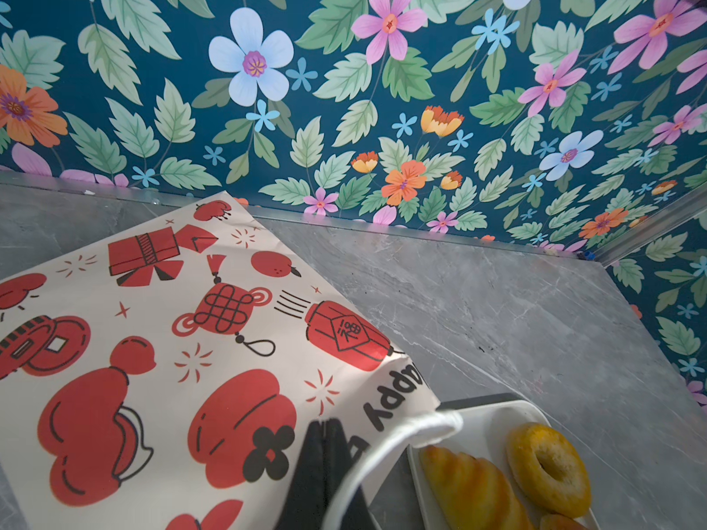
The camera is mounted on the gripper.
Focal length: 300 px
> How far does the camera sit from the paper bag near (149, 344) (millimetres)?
140
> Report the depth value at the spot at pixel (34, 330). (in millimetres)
137
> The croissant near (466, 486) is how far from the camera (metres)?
0.298
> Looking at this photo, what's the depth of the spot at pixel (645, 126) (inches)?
19.6
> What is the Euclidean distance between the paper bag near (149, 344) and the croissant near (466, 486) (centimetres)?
31.3
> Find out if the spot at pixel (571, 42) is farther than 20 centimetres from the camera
Yes.
